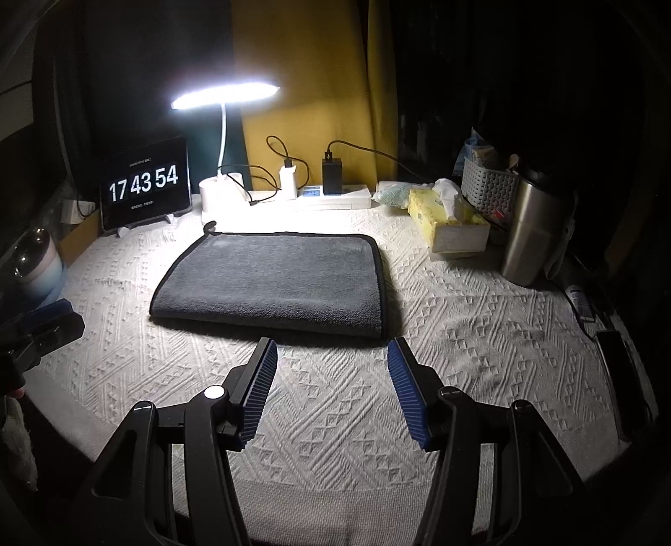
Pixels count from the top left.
[request] Given 1000 millimetres, is the white power strip nearer the camera than that?
[reply] yep
[request] What's the spatial distance between the spot at pixel x=507, y=160 and the steel flask located at x=528, y=231, in millimetres? Just the number.
[reply] 249
[request] Check whether the camera can see a yellow tissue box.
[reply] yep
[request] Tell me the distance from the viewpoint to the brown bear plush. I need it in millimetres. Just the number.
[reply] not in view
[request] Which one is more distant from the lens: the spot at pixel x=461, y=275 or the spot at pixel x=182, y=462?
[reply] spot at pixel x=461, y=275
